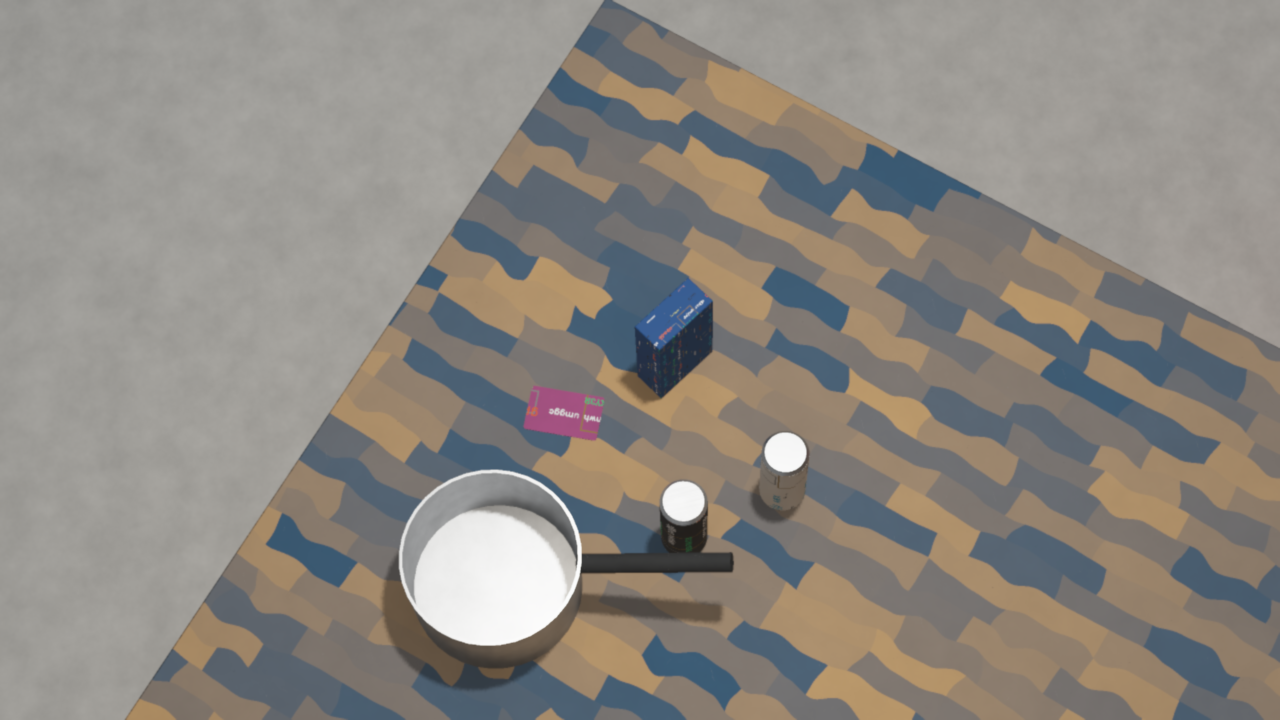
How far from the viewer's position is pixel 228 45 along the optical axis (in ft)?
14.009

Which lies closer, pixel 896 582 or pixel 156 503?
pixel 896 582

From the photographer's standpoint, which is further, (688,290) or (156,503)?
(156,503)

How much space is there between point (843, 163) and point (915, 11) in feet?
3.210

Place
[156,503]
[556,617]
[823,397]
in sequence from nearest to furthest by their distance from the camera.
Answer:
[556,617], [823,397], [156,503]

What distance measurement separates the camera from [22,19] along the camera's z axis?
4.293 m

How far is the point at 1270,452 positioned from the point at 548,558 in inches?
32.94

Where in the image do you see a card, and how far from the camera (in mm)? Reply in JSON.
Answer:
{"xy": [564, 413], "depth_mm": 3246}

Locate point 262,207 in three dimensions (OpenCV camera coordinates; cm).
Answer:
(-56.3, -22.7, 417.4)

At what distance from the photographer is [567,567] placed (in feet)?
10.423

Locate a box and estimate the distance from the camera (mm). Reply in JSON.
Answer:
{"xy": [674, 338], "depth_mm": 3111}

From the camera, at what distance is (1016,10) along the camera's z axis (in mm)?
4263

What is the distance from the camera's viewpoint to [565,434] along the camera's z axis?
3237mm

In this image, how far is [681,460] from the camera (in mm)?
3223

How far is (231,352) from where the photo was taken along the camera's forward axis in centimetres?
409.4

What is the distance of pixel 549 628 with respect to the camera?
3063 mm

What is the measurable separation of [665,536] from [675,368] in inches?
7.88

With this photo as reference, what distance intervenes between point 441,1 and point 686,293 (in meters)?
1.309

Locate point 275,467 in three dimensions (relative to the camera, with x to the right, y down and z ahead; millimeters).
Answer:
(-525, 155, 4030)
